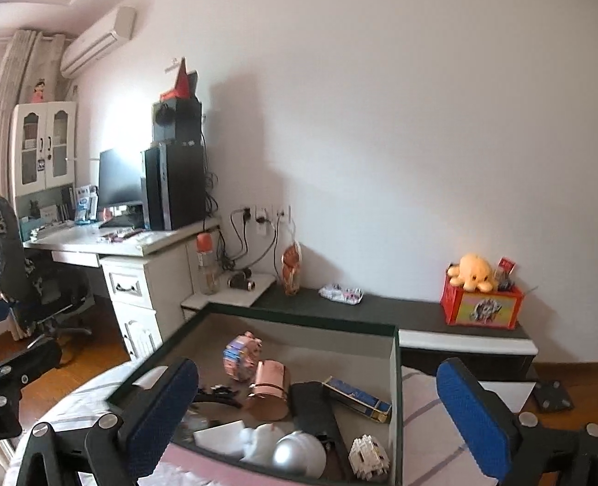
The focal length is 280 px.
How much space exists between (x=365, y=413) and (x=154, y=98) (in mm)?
1776

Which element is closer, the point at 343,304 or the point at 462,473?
the point at 462,473

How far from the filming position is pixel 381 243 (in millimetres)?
1197

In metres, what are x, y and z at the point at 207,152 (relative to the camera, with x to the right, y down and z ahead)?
(-0.460, -0.462, 1.334)

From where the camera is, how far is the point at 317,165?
3.944ft

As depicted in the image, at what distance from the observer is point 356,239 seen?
1.23 metres

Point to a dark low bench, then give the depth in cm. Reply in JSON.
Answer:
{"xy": [367, 310], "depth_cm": 111.7}

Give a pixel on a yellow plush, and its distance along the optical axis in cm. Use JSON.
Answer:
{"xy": [474, 271], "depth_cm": 92.1}

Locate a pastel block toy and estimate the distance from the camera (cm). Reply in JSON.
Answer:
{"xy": [241, 358], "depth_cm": 29.9}

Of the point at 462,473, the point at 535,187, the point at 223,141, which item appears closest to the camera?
the point at 462,473

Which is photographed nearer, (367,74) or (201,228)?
(367,74)

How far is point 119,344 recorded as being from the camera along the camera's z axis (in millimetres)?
1421

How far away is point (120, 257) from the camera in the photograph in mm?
963

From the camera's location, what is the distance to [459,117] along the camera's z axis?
983 mm

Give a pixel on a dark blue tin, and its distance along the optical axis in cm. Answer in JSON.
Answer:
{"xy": [358, 400], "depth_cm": 25.6}

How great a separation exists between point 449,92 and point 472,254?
701mm

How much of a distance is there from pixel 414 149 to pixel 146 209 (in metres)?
1.14

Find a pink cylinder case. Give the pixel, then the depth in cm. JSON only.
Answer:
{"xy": [271, 391], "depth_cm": 24.7}

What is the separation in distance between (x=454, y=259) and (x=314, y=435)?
112.2 centimetres

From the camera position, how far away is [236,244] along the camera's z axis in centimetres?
138.2

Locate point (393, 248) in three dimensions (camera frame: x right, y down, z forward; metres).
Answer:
(0.407, 0.017, 1.187)

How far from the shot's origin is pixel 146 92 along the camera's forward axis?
1.37 metres

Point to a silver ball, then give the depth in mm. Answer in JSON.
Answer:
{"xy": [298, 455], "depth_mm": 165}
